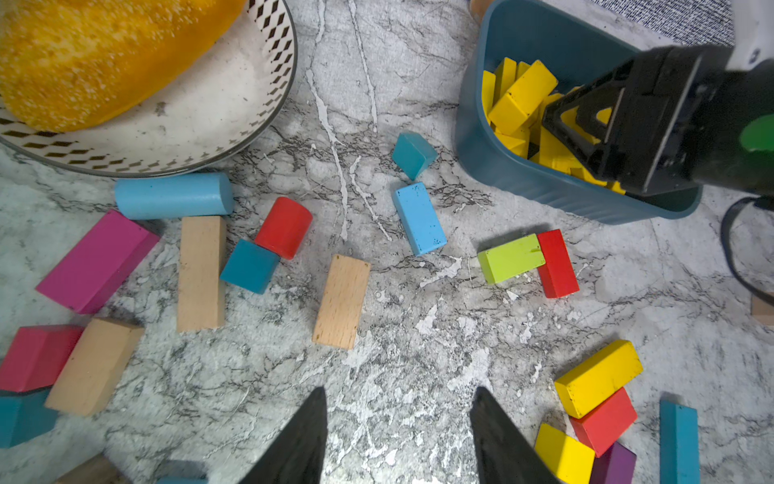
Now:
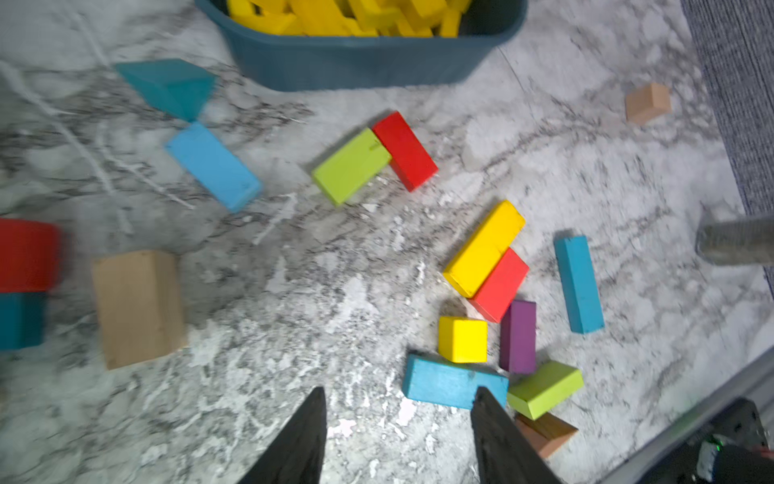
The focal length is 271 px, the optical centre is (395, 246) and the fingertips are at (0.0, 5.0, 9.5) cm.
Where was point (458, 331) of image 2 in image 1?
[568, 448]
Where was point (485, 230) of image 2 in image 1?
[606, 361]
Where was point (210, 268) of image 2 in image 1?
[384, 290]
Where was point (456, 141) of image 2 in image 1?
[594, 270]
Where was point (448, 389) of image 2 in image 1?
out of view
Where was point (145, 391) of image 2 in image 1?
[306, 367]
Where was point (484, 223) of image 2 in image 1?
[605, 353]
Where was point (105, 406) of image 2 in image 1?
[277, 364]
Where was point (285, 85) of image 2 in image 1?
[484, 179]
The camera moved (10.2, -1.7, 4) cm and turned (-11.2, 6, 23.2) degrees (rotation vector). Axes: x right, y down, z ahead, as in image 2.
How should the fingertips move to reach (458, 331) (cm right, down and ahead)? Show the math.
Match in image 1: (568, 448)
Lens distortion: small
Corrected for the turn = (568, 448) rotated by (11.2, -6, -23.2) degrees = (563, 303)
Parallax in x = 563 - 458 = 105 px
Pixels from centre = 563 - 395 = 168 px
Depth = (focal length * move right - pixels from centre * move ahead) / parallax = (271 * 10.2 - 168 * 4) / 105 = (2764.2 - 672) / 105 = 2092.2 / 105 = 19.9 cm
Right of the camera ≈ 4.6 cm
Down from the camera ≈ 5.8 cm
From the fingertips = (right, down, depth) - fingertips = (4.6, 5.8, 19.9) - (0.0, 5.0, 9.5) = (4.6, 0.8, 10.4) cm
Would the fingertips close on that exact spot? no
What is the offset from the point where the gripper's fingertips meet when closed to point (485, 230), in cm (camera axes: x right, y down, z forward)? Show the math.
Match in image 1: (606, 361)
Lens distortion: small
Corrected for the turn = (606, 361) rotated by (11.2, -6, -23.2) degrees = (574, 222)
Parallax in x = 574 - 485 = 89 px
Pixels from centre = 574 - 395 = 179 px
Depth = (focal length * move right - pixels from centre * move ahead) / parallax = (271 * 10.2 - 179 * 4) / 89 = (2764.2 - 716) / 89 = 2048.2 / 89 = 23.0 cm
Right of the camera = (x - centre x) * depth / focal length = (485 - 395) * 23.0 / 271 = 7.6 cm
Down from the camera = (y - centre y) * depth / focal length = (230 - 246) * 23.0 / 271 = -1.4 cm
From the fingertips = (right, down, depth) - fingertips = (7.6, -1.4, 23.0) - (0.0, 5.0, 9.5) = (7.6, -6.4, 13.5) cm
Would the fingertips close on that exact spot? no
